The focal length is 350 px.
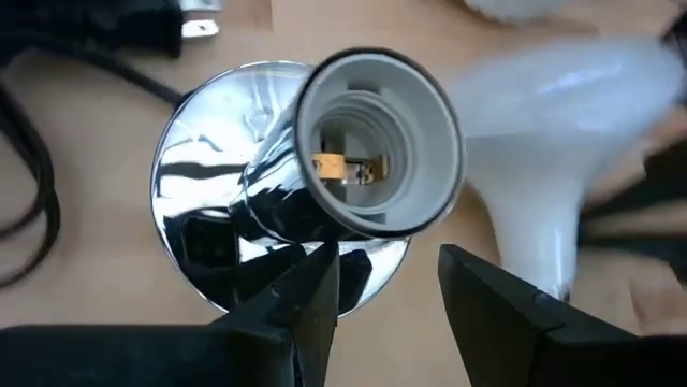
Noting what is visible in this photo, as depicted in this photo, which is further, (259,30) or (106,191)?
(259,30)

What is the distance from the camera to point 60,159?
0.113m

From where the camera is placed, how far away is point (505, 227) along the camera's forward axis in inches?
7.20

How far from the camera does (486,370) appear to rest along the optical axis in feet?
0.234

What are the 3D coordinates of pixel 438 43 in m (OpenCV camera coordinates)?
(0.052, -0.087, 0.197)

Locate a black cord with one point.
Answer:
(44,196)

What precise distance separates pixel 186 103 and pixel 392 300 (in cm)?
12.1

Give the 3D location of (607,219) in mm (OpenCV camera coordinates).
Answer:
(131, 11, 173)

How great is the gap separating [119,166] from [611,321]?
0.945 feet

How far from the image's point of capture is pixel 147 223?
122mm

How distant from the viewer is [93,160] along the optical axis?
0.117 meters

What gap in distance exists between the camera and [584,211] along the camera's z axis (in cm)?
18.4

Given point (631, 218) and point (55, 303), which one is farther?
point (631, 218)

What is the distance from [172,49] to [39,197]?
0.069 metres

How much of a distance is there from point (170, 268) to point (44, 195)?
44 millimetres

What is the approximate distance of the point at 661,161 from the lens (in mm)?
156

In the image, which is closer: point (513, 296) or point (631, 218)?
point (513, 296)

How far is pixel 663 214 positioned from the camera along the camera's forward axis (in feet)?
0.512
